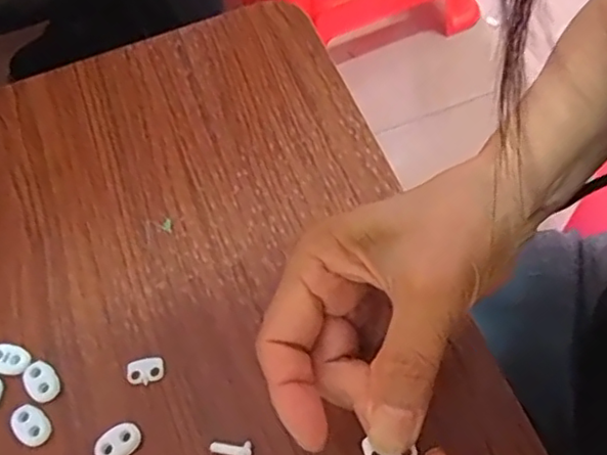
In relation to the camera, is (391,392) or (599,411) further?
(599,411)

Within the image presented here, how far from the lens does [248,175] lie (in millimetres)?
392

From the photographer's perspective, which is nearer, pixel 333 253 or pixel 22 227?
pixel 333 253

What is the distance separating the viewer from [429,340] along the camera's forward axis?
220 millimetres

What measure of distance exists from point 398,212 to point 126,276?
0.185m

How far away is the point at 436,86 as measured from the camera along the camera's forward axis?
1.163m

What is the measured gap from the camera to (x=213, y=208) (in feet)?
1.265

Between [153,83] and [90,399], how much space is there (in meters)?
0.216

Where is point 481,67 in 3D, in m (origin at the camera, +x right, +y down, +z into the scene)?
(0.321, -0.287, 1.152)

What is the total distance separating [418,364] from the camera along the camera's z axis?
21.9 centimetres

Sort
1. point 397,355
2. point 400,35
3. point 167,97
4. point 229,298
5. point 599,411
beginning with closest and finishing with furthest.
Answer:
point 397,355
point 229,298
point 599,411
point 167,97
point 400,35

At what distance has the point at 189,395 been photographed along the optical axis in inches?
12.79

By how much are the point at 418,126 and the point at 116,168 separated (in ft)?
2.555

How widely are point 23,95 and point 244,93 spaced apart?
144 mm

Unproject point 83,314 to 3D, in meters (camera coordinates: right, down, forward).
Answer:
(-0.121, 0.048, 0.357)

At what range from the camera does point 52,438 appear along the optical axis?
1.060 feet

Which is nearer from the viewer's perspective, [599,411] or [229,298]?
[229,298]

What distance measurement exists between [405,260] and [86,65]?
12.26 inches

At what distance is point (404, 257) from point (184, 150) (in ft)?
0.717

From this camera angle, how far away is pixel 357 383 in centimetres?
24.1

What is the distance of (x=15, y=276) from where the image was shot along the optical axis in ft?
1.222

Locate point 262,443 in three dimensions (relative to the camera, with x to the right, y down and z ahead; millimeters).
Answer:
(-20, 105, 310)

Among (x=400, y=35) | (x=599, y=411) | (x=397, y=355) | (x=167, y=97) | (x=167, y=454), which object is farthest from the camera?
(x=400, y=35)
